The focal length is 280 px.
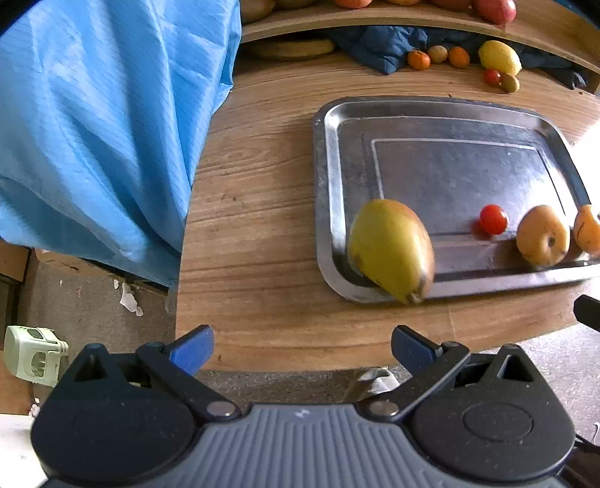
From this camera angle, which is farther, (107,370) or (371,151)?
(371,151)

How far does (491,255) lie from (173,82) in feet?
1.132

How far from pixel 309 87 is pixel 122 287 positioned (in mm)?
1237

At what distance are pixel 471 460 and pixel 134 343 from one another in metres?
1.288

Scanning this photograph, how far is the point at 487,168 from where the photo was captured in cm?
21.3

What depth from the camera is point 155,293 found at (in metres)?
1.069

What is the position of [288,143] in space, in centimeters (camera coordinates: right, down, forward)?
(-1.3, -11.5, 25.8)

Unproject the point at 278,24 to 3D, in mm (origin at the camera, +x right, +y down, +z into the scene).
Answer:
(-29, -292, 252)

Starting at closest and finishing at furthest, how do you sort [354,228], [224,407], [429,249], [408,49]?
[224,407], [429,249], [354,228], [408,49]

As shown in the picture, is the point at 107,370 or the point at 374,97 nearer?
the point at 107,370

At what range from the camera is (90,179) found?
185mm

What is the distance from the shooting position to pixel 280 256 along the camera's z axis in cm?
21.9

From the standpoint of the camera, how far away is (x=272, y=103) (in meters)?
0.286

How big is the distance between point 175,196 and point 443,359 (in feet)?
0.809

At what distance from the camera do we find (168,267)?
342 mm

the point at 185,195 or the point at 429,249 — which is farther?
the point at 185,195

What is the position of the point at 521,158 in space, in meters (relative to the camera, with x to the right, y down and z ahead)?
(0.229, -0.105, 0.209)

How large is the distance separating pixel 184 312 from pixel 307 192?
147 mm

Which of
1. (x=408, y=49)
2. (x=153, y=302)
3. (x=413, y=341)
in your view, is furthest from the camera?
(x=153, y=302)

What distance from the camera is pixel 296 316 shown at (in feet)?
0.660

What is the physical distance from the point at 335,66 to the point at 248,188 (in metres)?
0.213

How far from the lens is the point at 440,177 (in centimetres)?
21.8

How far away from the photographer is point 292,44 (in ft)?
0.948
